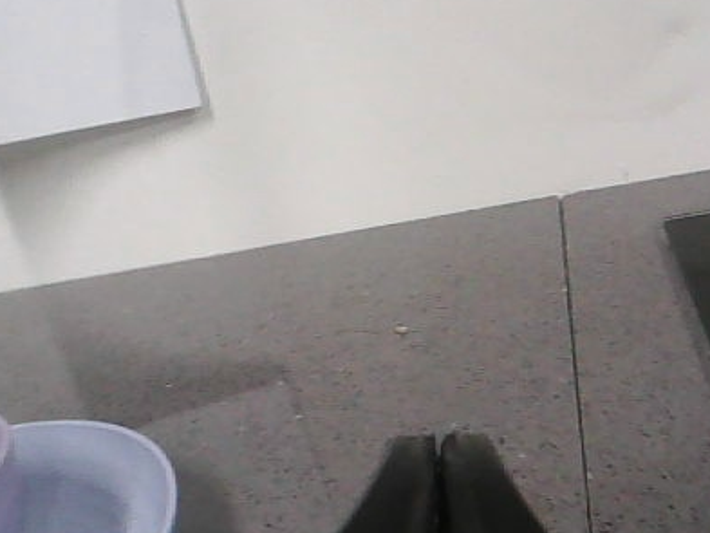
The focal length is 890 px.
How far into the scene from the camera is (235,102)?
0.645 metres

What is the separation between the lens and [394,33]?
23.84 inches

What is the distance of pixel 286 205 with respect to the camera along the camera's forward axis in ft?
2.189

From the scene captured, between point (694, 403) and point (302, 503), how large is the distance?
0.158 meters

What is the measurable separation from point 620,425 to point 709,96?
0.328 m

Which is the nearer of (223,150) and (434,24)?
(434,24)

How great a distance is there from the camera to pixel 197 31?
0.631 meters

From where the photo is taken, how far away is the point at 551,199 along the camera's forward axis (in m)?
0.621

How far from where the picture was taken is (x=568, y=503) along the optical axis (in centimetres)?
30.3

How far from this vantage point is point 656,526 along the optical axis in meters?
0.280

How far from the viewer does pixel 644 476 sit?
30.7 centimetres

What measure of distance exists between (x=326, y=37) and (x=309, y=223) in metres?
0.136

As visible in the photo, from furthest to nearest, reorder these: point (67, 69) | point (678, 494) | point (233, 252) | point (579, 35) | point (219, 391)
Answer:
point (233, 252) → point (67, 69) → point (579, 35) → point (219, 391) → point (678, 494)

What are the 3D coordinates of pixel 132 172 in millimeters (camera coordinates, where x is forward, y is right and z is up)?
(680, -162, 68)

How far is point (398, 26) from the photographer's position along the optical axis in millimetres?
603

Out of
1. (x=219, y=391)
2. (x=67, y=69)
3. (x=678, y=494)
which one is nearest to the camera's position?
(x=678, y=494)

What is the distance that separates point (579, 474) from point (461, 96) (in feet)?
1.159

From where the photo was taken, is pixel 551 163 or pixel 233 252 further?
pixel 233 252

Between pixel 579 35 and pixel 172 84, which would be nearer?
pixel 579 35

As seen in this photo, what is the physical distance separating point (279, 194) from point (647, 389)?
36.7 cm

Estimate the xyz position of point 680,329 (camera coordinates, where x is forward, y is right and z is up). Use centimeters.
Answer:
(40.1, 15.1, -3.0)

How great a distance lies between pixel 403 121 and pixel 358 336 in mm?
206

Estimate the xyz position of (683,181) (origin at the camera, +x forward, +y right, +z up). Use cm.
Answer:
(59.3, 22.5, 5.8)
